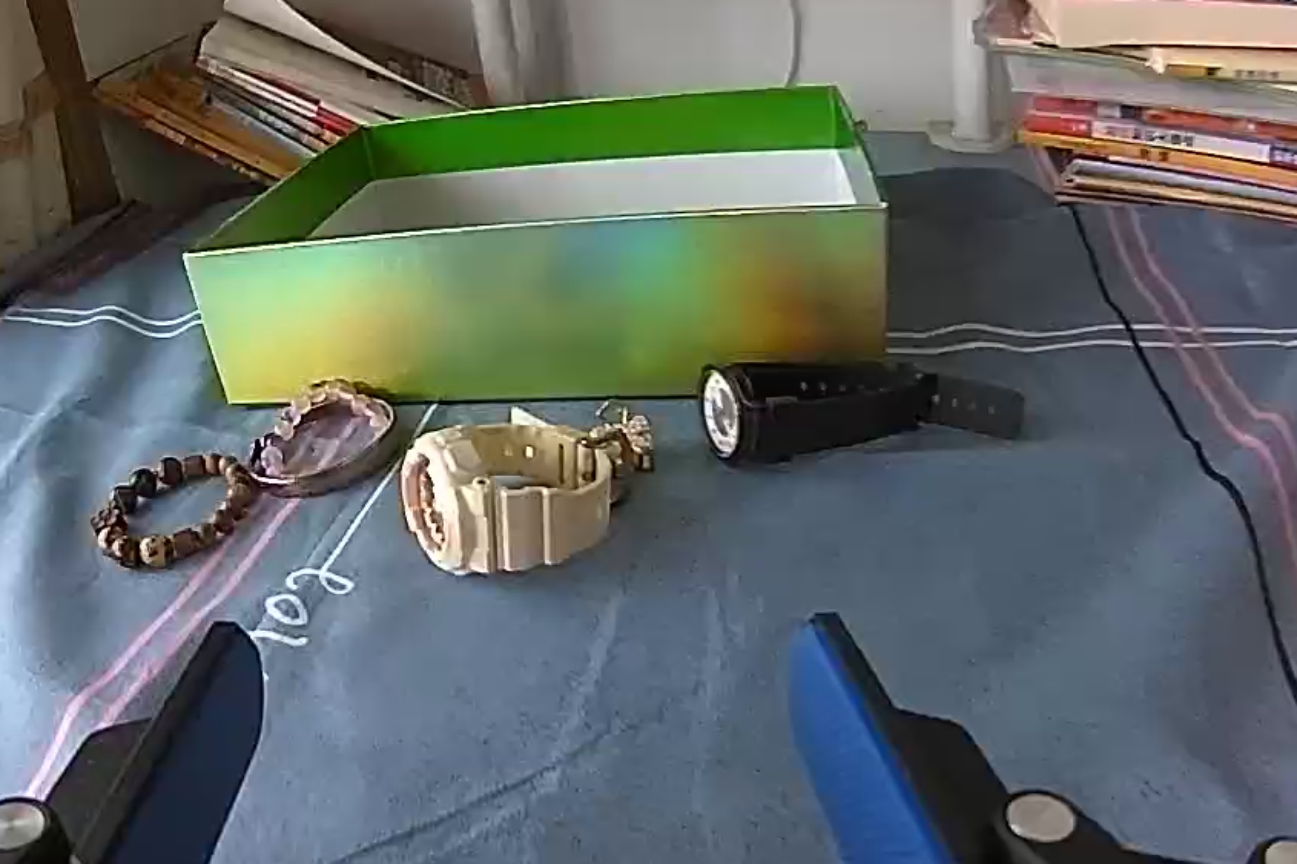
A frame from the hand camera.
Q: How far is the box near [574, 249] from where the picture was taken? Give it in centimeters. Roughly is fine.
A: 33 cm
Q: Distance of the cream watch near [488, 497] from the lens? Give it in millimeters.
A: 259 mm
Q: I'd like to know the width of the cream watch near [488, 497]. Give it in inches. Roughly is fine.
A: 3 in
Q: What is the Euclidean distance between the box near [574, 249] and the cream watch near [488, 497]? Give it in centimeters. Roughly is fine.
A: 11 cm
